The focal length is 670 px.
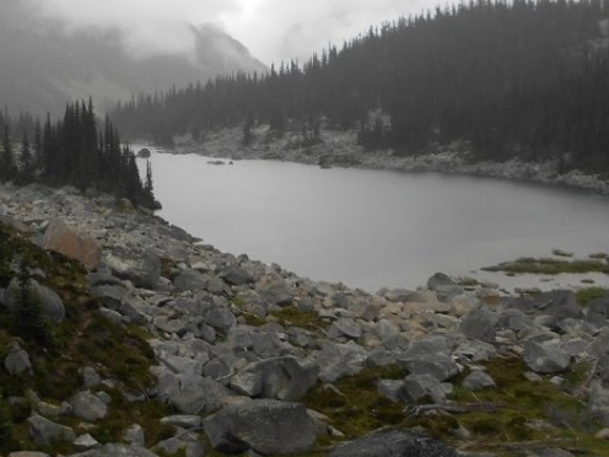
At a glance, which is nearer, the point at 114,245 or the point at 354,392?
the point at 354,392

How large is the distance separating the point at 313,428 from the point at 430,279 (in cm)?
3727

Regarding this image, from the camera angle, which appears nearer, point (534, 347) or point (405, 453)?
point (405, 453)

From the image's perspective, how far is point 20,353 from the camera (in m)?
19.2

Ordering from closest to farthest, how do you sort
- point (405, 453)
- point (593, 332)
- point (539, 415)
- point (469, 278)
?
1. point (405, 453)
2. point (539, 415)
3. point (593, 332)
4. point (469, 278)

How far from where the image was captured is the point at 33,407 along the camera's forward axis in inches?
703

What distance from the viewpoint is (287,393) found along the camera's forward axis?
2300 centimetres

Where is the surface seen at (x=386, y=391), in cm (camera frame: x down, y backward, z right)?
(544, -2425, 268)

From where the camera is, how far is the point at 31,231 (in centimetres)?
3973

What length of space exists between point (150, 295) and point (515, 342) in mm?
17892

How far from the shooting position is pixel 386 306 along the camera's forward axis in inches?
1652

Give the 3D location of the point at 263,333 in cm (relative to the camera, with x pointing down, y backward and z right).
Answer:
(420, -2814, -179)

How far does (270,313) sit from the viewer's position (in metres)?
36.7

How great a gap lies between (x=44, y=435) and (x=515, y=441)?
12.4 meters

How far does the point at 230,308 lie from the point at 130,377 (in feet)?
40.9

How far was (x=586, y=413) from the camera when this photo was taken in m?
23.7

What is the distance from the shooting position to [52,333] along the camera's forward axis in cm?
2095

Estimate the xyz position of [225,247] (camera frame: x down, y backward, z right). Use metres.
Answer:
(1.90, -72.36, -8.74)

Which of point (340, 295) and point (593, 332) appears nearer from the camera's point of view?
point (593, 332)

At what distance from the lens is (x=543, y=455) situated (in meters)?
18.2

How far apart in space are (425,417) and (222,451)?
7.06 metres

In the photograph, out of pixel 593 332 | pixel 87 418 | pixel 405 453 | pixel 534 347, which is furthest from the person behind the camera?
pixel 593 332

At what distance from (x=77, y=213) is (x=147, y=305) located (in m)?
41.3
